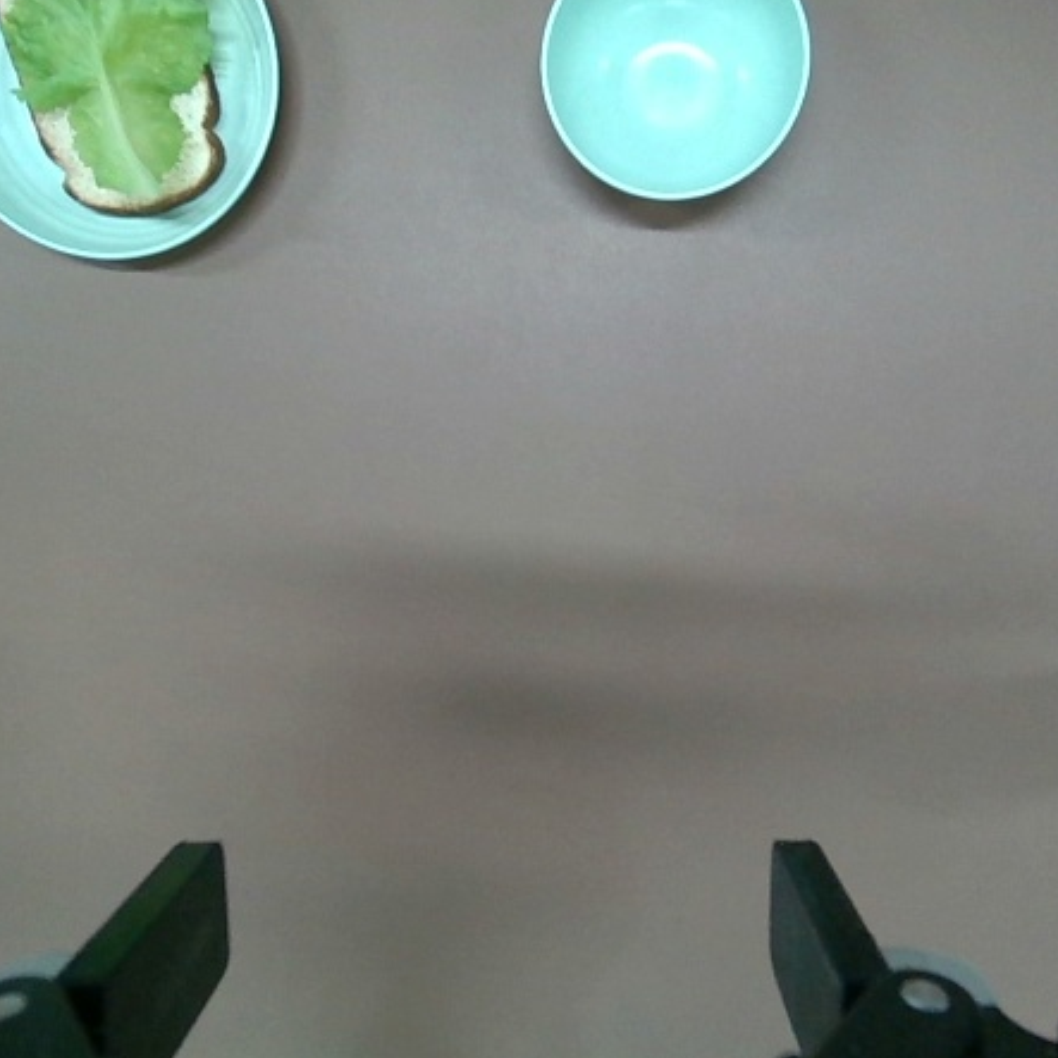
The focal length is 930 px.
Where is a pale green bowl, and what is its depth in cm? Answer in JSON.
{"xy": [677, 46], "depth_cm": 49.9}
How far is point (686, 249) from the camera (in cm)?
52.7
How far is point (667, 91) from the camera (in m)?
0.506
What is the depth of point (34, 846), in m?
0.603
